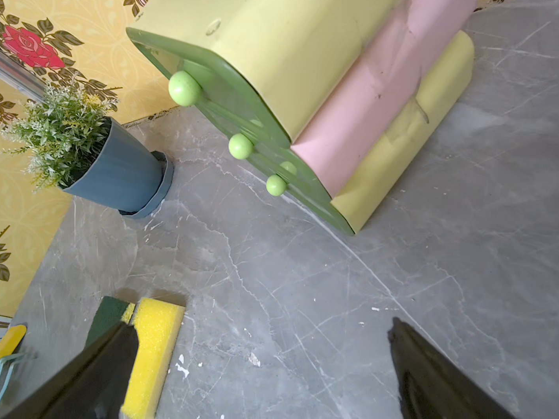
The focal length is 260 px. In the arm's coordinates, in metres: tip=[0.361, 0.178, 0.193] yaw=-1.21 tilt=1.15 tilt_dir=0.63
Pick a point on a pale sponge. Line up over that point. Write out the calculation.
Pale sponge: at (158, 316)
Where the gripper would land: (366, 365)
Offset right in the picture ≈ -0.243 m
Offset up in the picture ≈ 0.052 m
Picture right, in the arm's axes = (cos(yaw), sin(yaw)) = (cos(-1.21), sin(-1.21)) = (0.353, -0.936)
Picture up, in the arm's axes = (-sin(yaw), cos(yaw)) = (0.936, 0.353)
Move = offset right × picture right + offset up × picture up = -0.243 × (0.353, -0.936) + 0.052 × (0.936, 0.353) = (-0.037, 0.246) m
New position = tip + move = (0.361, 0.178) + (-0.037, 0.246) = (0.324, 0.424) m
Distance to move = √((-0.037)² + 0.246²) = 0.249 m
Lined up before moving (within 0.02 m)? 0.249 ≥ 0.02, so no
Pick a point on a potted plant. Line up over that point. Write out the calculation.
Potted plant: at (90, 159)
Where the gripper would land: (366, 365)
Offset right in the picture ≈ -0.345 m
Offset up in the picture ≈ 0.263 m
Picture right, in the arm's axes = (cos(yaw), sin(yaw)) = (cos(-1.21), sin(-1.21)) = (0.353, -0.936)
Picture up, in the arm's axes = (-sin(yaw), cos(yaw)) = (0.936, 0.353)
Move = offset right × picture right + offset up × picture up = -0.345 × (0.353, -0.936) + 0.263 × (0.936, 0.353) = (0.124, 0.416) m
New position = tip + move = (0.361, 0.178) + (0.124, 0.416) = (0.485, 0.594) m
Distance to move = √(0.124² + 0.416²) = 0.434 m
Lined up before moving (within 0.02 m)? 0.434 ≥ 0.02, so no
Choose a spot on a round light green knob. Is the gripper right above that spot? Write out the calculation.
Round light green knob: at (184, 90)
Where the gripper would land: (366, 365)
Offset right in the picture ≈ -0.050 m
Offset up in the picture ≈ 0.147 m
Picture right, in the arm's axes = (cos(yaw), sin(yaw)) = (cos(-1.21), sin(-1.21)) = (0.353, -0.936)
Picture up, in the arm's axes = (-sin(yaw), cos(yaw)) = (0.936, 0.353)
Move = offset right × picture right + offset up × picture up = -0.050 × (0.353, -0.936) + 0.147 × (0.936, 0.353) = (0.120, 0.099) m
New position = tip + move = (0.361, 0.178) + (0.120, 0.099) = (0.481, 0.277) m
Distance to move = √(0.120² + 0.099²) = 0.156 m
Lined up (within 0.02 m)? 0.156 ≥ 0.02, so no
